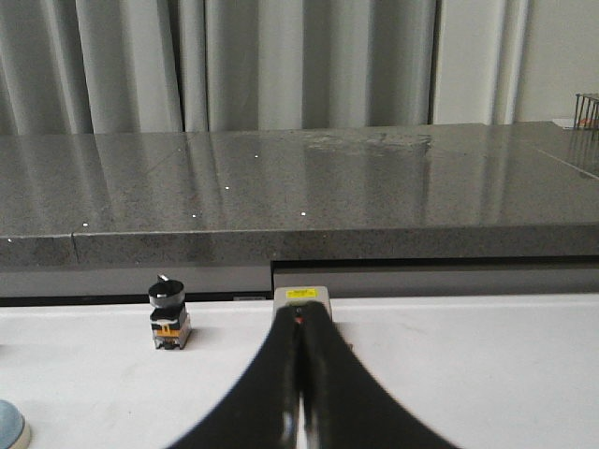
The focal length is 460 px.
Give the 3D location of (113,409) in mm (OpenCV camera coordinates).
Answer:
(-159, 170, 405)

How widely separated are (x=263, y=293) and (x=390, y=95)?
714 mm

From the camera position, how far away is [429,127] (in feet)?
3.49

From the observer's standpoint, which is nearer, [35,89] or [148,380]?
[148,380]

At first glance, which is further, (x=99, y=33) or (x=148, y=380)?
(x=99, y=33)

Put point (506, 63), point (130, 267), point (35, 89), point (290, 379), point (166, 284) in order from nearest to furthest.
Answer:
point (290, 379) < point (166, 284) < point (130, 267) < point (506, 63) < point (35, 89)

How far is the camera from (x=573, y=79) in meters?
1.06

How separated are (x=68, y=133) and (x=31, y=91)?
0.407ft

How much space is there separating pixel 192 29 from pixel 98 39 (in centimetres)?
21.7

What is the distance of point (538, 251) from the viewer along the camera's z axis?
1.708ft

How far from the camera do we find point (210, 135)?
41.60 inches

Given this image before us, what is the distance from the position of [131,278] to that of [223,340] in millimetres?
150

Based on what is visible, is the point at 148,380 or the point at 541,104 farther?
the point at 541,104

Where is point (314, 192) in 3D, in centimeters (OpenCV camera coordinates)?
(2.5, -3.0, 64.8)

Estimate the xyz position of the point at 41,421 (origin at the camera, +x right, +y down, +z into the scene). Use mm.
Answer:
(-217, 177, 395)

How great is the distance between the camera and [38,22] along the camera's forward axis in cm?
105.0

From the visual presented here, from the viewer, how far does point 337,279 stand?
557mm

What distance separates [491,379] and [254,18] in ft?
3.02

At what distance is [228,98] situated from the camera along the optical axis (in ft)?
3.61

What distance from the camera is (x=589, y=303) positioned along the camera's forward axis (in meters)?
0.53

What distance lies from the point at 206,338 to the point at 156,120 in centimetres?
74.4

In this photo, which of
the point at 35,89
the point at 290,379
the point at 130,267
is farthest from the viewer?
the point at 35,89

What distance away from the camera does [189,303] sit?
0.56m
